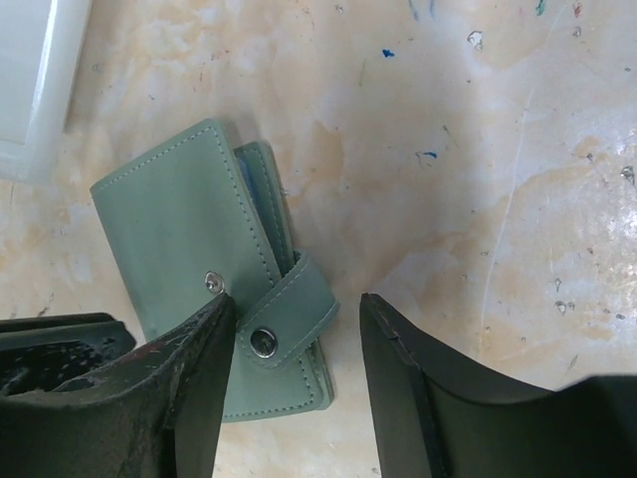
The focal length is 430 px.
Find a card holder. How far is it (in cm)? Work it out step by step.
Position in the image: (188, 203)
Edge pixels: (164, 143), (283, 414)
Size in pixels = sqrt((283 - 164)^2 + (414 - 143)^2) = 296 px
Real size: about 10.5 cm
Depth = focal length * real size / size in pixels = 430 * 10.5 / 296 = 15.3 cm
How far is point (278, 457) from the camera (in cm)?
18.2
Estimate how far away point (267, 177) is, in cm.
15.4
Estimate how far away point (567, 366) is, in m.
0.132
